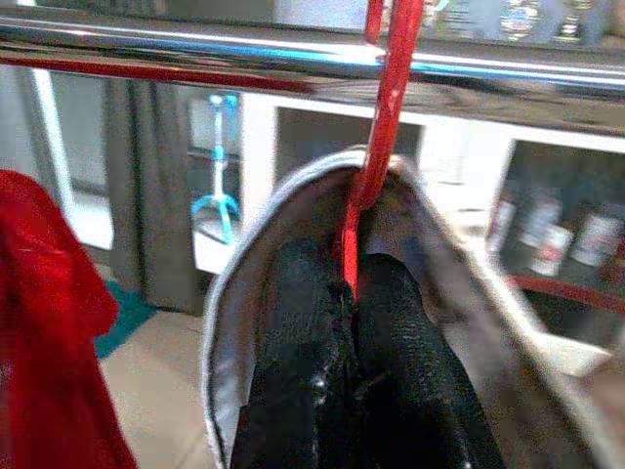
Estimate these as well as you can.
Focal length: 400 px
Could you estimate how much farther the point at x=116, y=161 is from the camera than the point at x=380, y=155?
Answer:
Approx. 1.019 meters
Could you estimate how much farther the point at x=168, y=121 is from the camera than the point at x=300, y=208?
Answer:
Approx. 1.023 meters
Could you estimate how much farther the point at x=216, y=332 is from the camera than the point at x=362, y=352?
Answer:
Approx. 0.047 meters
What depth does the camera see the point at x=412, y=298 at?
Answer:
Approx. 0.071 meters
